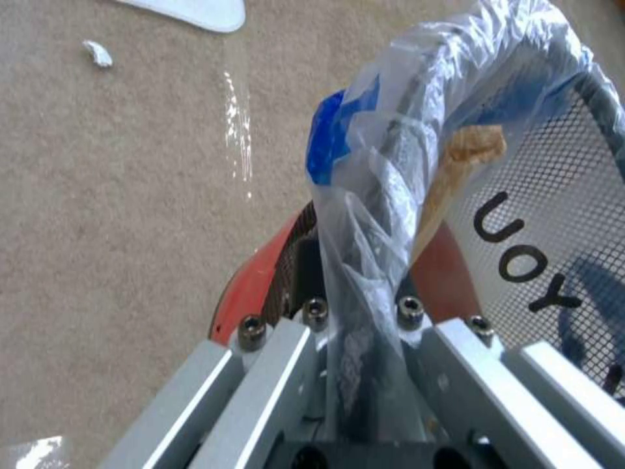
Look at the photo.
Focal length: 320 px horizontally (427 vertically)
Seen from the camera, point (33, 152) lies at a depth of 389 mm.
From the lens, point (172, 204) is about 445 mm away.
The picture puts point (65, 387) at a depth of 341 mm.
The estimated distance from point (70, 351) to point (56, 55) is 304 mm.
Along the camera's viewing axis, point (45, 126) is 403 mm out.
